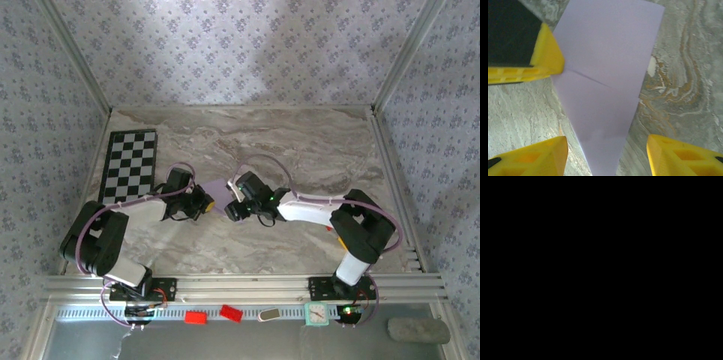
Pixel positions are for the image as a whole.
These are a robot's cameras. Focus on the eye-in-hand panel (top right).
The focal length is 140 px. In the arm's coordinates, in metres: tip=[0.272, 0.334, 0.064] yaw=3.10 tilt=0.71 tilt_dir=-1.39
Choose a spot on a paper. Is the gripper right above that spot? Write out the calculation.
Paper: pixel (605, 48)
Going straight down, the gripper lands at: (616, 136)
Offset right in the picture: about -0.008 m
Offset up in the picture: about 0.092 m
Picture right, in the arm's axes = (cos(yaw), sin(yaw)) = (cos(3.10), sin(3.10)) = (-0.999, 0.042)
Picture up, in the arm's axes = (-sin(yaw), cos(yaw)) = (-0.042, -0.999)
Move = offset right * picture right + offset up * picture up = -0.008 * (-0.999, 0.042) + 0.092 * (-0.042, -0.999) = (0.004, -0.092) m
Target = tip + move = (0.272, 0.334) + (0.004, -0.092) = (0.276, 0.242) m
Distance to move = sqrt(0.004^2 + (-0.092)^2) = 0.092 m
Lined up (within 0.02 m)? 0.092 >= 0.02, so no
